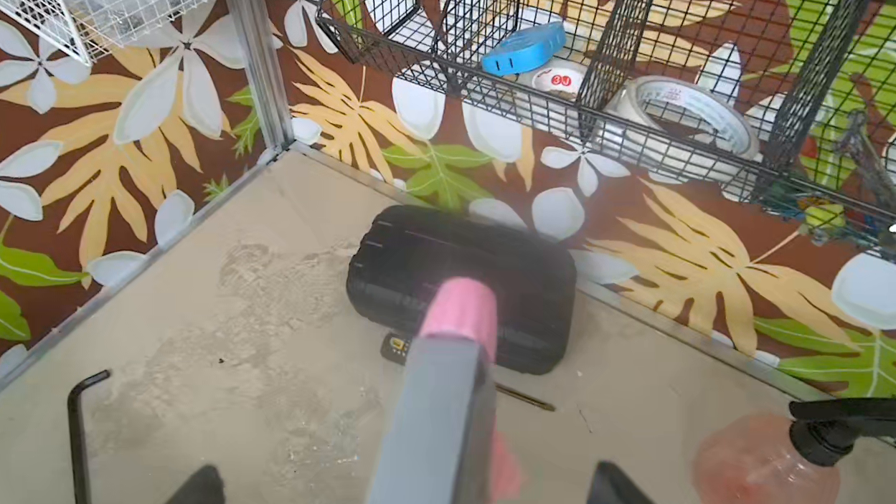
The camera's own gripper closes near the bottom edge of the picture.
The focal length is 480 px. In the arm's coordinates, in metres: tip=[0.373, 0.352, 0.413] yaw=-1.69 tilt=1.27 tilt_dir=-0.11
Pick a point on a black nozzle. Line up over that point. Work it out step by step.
Black nozzle: pixel (864, 429)
Where the gripper would land: below the picture
Offset right in the picture: about 0.304 m
Offset up in the picture: about 0.112 m
Picture right, in the arm's axes = (cos(yaw), sin(yaw)) = (cos(-1.69), sin(-1.69)) = (-0.119, -0.993)
Picture up, in the arm's axes = (-sin(yaw), cos(yaw)) = (0.993, -0.119)
Move = offset right * picture right + offset up * picture up = 0.304 * (-0.119, -0.993) + 0.112 * (0.993, -0.119) = (0.075, -0.315) m
Goal = tip + move = (0.373, 0.352) + (0.075, -0.315) = (0.448, 0.037) m
Length of the move = sqrt(0.075^2 + (-0.315)^2) = 0.324 m
Lined up already (within 0.02 m)? 0.324 >= 0.02, so no
